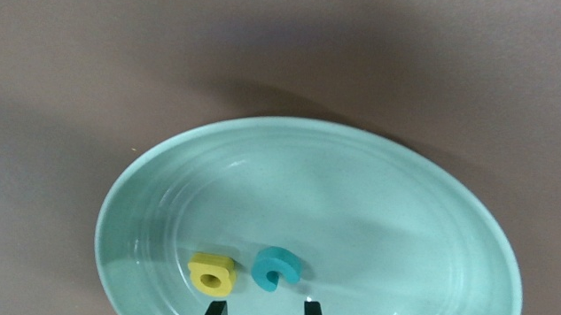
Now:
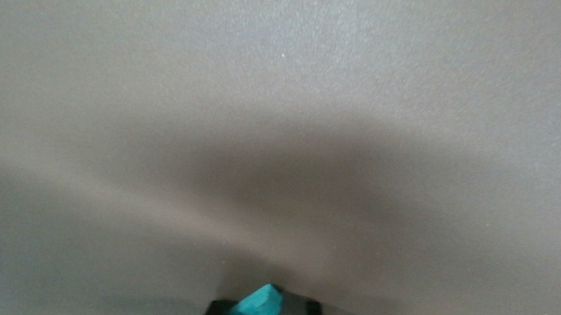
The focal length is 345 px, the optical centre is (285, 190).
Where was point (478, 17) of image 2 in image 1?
out of view
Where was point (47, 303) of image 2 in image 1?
out of view
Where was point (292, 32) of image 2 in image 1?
out of view
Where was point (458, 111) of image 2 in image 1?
out of view
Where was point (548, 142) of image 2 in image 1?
out of view
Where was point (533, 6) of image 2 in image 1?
out of view
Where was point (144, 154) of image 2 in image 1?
out of view
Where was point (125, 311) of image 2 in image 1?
out of view
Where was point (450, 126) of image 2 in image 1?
out of view
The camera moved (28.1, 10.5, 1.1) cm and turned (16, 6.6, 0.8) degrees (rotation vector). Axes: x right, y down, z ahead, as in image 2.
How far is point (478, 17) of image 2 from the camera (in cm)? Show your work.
Same point in image 1: out of view, so can't triangulate
Estimated depth ≈ 12.0 cm
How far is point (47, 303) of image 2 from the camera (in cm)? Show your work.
Same point in image 1: out of view, so can't triangulate
Estimated depth ≈ 16.3 cm
